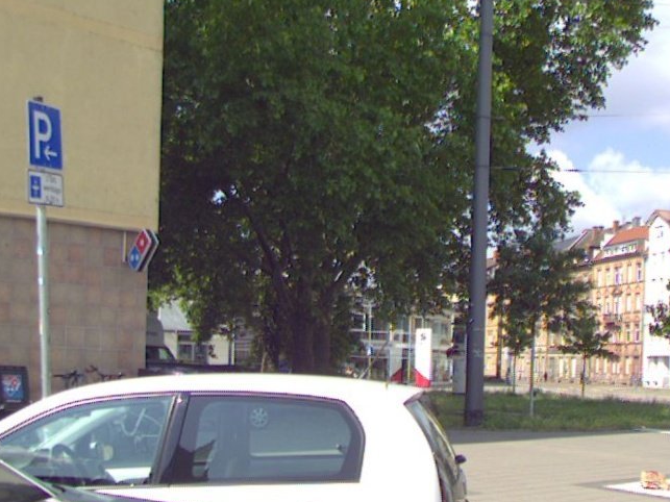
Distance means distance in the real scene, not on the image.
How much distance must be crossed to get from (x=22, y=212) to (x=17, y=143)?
3.02 ft

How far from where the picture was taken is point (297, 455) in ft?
19.6

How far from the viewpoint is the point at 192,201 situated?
27623 millimetres

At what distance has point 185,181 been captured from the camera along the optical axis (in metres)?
28.3

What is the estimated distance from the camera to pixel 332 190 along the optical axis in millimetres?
24966

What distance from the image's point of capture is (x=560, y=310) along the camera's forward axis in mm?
26758

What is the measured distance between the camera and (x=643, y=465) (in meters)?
16.1

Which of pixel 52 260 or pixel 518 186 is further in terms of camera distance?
pixel 518 186

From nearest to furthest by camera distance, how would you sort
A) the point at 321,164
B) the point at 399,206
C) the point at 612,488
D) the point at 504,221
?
the point at 612,488, the point at 321,164, the point at 399,206, the point at 504,221

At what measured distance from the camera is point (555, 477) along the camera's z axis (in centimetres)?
1397

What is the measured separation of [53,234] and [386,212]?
1311 cm

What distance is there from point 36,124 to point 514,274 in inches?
830

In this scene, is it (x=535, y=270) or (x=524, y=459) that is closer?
(x=524, y=459)

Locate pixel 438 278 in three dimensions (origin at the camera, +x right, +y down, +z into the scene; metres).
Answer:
(4.14, 1.14, 43.02)

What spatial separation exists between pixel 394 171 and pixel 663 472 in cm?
1410

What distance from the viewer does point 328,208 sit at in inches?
957

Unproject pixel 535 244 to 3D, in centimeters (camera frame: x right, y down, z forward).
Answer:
(484, -10, 2598)

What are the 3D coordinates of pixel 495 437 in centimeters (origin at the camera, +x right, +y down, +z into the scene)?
(306, 347, 1989)

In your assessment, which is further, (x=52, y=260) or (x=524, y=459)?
(x=524, y=459)

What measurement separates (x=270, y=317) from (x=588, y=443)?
31.7 m

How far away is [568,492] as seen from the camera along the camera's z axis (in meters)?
12.7

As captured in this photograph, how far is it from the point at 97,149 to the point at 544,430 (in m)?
11.5

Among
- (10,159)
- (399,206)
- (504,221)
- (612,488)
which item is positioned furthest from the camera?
(504,221)
